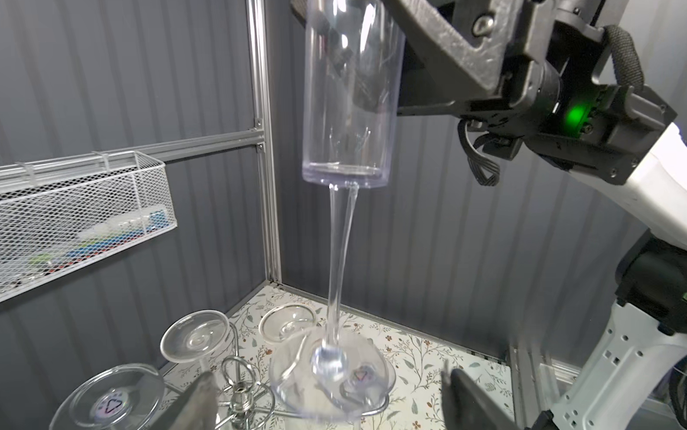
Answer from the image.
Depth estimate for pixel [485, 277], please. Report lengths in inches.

28.6

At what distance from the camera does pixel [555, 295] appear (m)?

0.675

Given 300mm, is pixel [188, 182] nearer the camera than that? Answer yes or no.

no

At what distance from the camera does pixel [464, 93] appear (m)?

0.137

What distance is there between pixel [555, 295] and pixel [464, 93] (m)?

0.717

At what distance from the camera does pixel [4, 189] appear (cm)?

37.1

